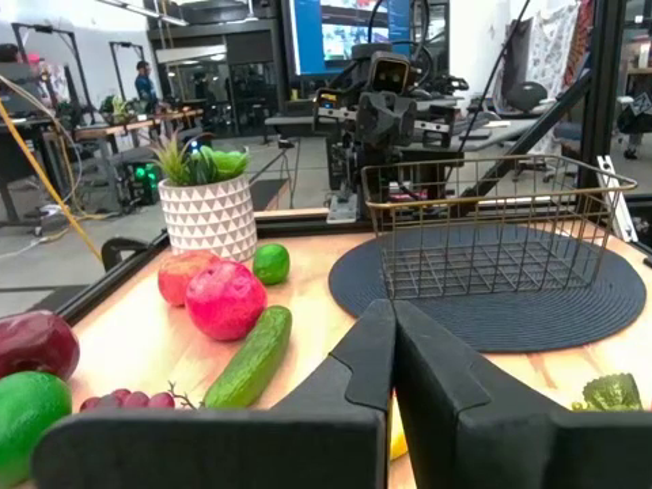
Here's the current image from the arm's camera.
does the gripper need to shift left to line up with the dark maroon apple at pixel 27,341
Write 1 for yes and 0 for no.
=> 1
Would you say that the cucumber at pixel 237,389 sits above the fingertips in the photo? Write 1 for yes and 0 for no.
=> 0
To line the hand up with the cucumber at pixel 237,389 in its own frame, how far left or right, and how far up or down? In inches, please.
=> left by 3.7 inches; down by 6.3 inches
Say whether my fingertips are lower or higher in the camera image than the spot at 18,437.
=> higher
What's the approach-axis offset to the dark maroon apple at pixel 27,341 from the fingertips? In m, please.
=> 0.218 metres
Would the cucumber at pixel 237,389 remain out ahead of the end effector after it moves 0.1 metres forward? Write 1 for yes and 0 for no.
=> 1
